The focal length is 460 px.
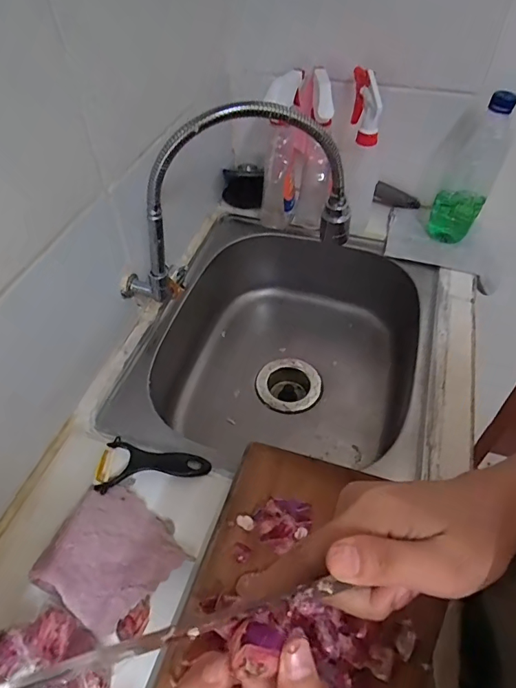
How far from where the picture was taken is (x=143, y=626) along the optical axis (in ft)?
1.335

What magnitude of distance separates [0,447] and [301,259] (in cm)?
58.9

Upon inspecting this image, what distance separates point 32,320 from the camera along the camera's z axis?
70.7 cm

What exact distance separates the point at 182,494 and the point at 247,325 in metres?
0.438

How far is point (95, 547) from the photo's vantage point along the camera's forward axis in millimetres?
426

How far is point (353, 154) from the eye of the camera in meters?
0.776

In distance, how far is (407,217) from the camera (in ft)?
2.716

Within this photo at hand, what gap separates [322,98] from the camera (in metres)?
0.648

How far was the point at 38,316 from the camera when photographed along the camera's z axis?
706 mm

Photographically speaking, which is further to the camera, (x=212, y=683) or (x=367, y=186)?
(x=367, y=186)

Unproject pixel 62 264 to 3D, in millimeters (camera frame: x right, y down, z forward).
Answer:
(-288, -117, 674)

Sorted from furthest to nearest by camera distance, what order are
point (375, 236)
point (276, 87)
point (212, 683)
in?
point (375, 236), point (276, 87), point (212, 683)

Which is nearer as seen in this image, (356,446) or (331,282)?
(356,446)

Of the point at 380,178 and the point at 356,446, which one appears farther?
the point at 380,178

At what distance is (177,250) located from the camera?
33.41 inches

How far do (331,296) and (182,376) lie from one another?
1.036 feet

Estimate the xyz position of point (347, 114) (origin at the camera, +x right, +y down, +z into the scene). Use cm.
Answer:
(16.2, -41.5, 82.9)

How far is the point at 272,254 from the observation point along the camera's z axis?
2.699 ft

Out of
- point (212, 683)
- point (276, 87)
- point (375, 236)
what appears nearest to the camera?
point (212, 683)

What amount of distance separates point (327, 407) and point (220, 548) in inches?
13.50

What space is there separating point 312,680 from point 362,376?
24.33 inches

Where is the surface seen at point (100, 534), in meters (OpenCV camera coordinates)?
(-0.150, 0.181, 0.435)

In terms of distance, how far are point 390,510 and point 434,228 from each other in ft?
2.194
